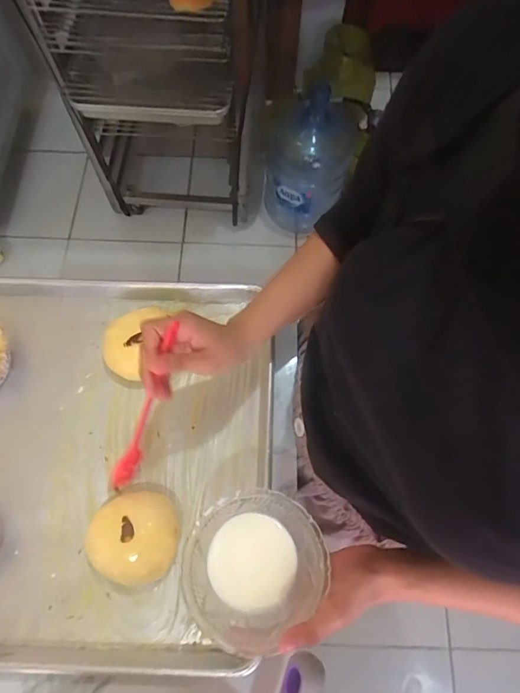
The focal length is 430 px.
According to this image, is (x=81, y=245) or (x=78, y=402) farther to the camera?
(x=81, y=245)

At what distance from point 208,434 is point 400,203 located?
0.329m

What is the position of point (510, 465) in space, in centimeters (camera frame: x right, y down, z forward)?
(12.2, 5.8, 21.1)

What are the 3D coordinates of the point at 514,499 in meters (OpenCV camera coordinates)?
(0.125, 0.075, 0.213)

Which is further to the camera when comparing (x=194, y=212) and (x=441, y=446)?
(x=194, y=212)

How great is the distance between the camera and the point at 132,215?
1512 millimetres

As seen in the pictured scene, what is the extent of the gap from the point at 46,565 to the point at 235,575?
0.679ft

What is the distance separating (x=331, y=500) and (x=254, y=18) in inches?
34.70

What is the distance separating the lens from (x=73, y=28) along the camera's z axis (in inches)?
37.04

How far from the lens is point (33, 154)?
5.231 ft

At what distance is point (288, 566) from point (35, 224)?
1.591m

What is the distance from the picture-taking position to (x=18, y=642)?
0.416m

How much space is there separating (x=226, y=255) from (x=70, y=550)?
112.7cm

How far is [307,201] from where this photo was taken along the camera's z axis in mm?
1310

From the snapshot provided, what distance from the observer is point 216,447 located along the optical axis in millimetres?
488

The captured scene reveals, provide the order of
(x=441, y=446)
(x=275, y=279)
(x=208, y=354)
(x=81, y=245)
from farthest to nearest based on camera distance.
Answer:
(x=81, y=245) → (x=275, y=279) → (x=208, y=354) → (x=441, y=446)

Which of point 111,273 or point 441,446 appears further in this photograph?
point 111,273

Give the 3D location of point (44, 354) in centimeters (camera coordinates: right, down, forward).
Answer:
(-26.5, 1.0, 53.5)

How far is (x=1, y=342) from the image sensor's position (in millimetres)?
505

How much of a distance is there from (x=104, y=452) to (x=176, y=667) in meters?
0.219

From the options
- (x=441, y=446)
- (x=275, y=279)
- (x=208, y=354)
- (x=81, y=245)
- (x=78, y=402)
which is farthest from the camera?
(x=81, y=245)

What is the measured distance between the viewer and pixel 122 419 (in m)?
0.501

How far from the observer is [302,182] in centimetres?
131.1
